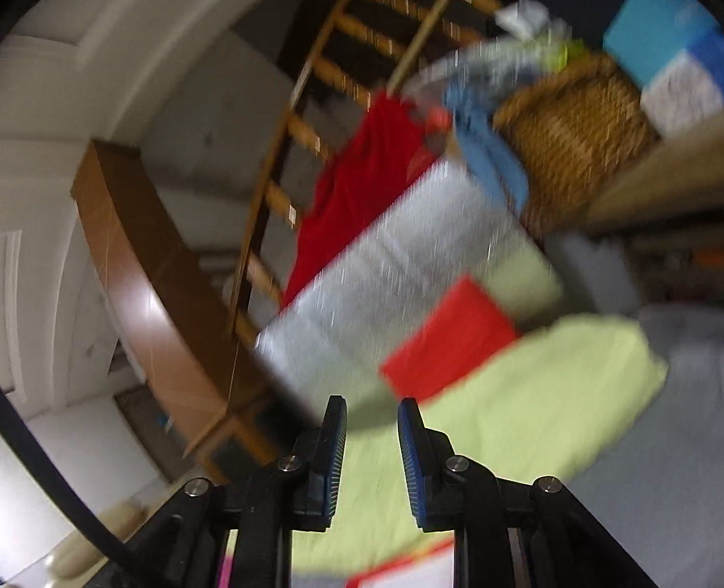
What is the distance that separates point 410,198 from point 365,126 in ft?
1.02

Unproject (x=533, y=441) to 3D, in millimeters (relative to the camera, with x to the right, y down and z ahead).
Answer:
(224, 187, 322)

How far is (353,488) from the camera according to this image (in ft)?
1.64

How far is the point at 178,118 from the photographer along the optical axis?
179.4 centimetres

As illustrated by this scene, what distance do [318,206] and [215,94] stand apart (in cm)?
192.8

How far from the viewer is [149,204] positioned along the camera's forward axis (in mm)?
1279

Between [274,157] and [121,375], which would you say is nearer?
[274,157]

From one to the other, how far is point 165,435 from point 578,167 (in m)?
5.19

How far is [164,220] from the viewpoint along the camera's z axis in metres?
1.31

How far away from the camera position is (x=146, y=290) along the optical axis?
40.18 inches

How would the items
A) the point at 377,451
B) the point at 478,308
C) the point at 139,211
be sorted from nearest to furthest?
the point at 377,451 → the point at 478,308 → the point at 139,211

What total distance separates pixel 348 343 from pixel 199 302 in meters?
0.68

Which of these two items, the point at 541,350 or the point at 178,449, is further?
the point at 178,449

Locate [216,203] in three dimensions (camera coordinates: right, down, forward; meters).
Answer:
(-1.445, -0.931, 2.753)

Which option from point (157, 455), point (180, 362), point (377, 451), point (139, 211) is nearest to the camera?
point (377, 451)

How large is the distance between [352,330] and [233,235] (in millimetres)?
2817

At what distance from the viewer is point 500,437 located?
0.37 meters

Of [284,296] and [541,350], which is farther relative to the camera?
[284,296]

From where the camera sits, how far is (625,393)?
9.94 inches

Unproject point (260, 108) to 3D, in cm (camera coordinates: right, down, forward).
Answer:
(-93.2, -173.0, 236.8)

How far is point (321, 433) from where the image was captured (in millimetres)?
94

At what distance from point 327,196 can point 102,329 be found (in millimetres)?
3300

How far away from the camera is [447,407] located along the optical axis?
601mm
